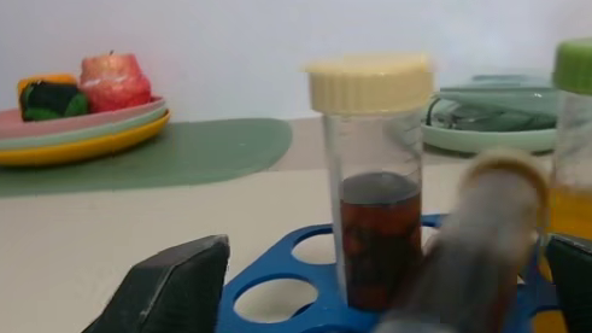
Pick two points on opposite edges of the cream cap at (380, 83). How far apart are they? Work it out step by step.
Physical span ≈ 3.2 cm
Opposite edges: (310, 88), (431, 80)
Apparent span = √((431 - 310)² + (88 - 80)²) = 121 px
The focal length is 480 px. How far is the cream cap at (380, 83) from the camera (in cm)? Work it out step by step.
Distance from the camera = focal length × physical span / apparent span = 480 × 3.2 / 121 = 12.7 cm
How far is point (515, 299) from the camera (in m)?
0.146
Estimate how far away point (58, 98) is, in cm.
45.2
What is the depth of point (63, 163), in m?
0.456
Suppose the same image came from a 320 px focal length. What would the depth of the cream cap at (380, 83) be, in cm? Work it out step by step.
Distance from the camera = focal length × physical span / apparent span = 320 × 3.2 / 121 = 8.5 cm
